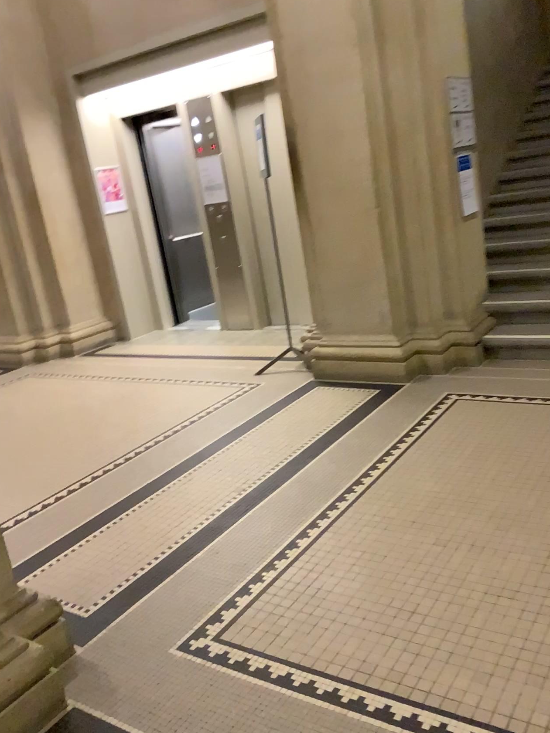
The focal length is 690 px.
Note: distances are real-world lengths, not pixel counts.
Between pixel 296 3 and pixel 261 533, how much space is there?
3184mm

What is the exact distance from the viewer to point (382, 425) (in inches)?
149

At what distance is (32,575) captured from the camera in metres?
2.85

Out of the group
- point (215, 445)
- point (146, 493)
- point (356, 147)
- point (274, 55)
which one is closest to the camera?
point (146, 493)

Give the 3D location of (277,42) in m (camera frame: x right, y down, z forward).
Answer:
(0.02, -2.12, 4.46)

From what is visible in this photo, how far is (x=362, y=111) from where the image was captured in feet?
13.7

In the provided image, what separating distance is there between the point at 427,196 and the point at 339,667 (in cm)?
317

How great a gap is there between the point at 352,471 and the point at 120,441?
159cm

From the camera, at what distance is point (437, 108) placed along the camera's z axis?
4283 mm

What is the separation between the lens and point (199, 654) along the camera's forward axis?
221 centimetres

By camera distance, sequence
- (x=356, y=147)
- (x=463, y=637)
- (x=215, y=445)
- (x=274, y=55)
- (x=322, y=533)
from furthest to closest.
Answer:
(x=274, y=55) → (x=356, y=147) → (x=215, y=445) → (x=322, y=533) → (x=463, y=637)

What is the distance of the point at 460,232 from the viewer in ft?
15.0

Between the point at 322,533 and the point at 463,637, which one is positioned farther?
the point at 322,533

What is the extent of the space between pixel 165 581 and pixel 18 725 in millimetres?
758

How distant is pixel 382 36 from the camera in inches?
163

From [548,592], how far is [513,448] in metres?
1.13

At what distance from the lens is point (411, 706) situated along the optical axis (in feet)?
6.14

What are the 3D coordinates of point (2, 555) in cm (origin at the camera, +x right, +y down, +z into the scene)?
(-80, 56, 208)

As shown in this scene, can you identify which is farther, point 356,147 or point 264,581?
point 356,147

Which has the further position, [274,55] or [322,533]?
[274,55]

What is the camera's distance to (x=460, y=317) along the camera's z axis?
4671 millimetres

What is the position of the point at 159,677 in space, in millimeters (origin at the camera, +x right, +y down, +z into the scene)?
(-349, 940, 2147)

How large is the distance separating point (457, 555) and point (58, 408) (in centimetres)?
339
